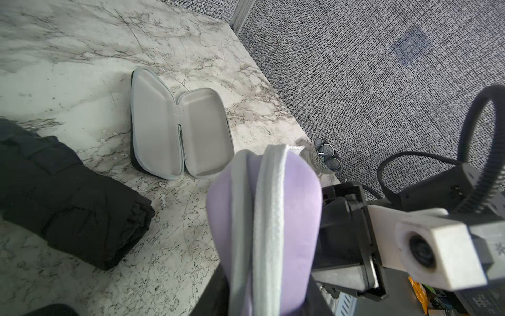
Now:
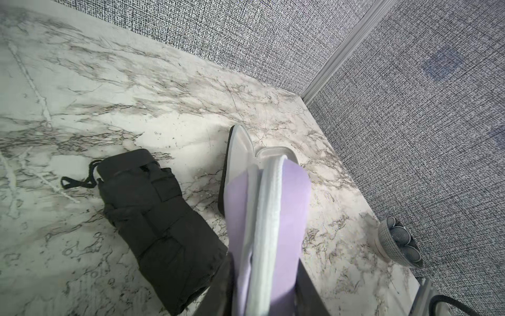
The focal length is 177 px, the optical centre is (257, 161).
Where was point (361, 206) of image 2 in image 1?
[297, 133]
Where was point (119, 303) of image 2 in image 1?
[40, 279]
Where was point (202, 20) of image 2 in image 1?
out of view
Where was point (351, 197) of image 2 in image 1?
[287, 127]
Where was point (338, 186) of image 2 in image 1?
[274, 120]
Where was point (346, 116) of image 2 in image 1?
[278, 44]
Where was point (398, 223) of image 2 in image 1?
[325, 142]
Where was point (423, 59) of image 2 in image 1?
out of view
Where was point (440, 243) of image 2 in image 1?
[356, 149]
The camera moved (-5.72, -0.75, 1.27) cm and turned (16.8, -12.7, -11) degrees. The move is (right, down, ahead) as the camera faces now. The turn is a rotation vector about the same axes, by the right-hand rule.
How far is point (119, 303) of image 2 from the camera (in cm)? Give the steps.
Match in image 1: (40, 279)
Lens distortion: small, but non-square pixels can throw off triangulation
Depth by eye: about 16.1 cm
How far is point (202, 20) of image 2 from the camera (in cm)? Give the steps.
Match in image 1: out of view, so can't triangulate
Depth by eye: about 44.9 cm
